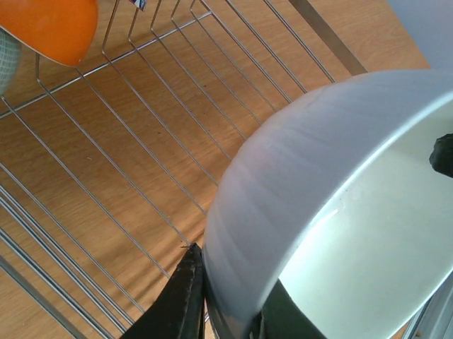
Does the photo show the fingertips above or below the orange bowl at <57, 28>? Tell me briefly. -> The fingertips appear below the orange bowl at <57, 28> in the photo.
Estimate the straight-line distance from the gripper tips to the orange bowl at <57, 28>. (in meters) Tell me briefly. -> Measured from the fingertips, the orange bowl at <57, 28> is 0.174 m away.
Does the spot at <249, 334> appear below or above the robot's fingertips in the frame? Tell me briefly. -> The spot at <249, 334> appears below the robot's fingertips in the frame.
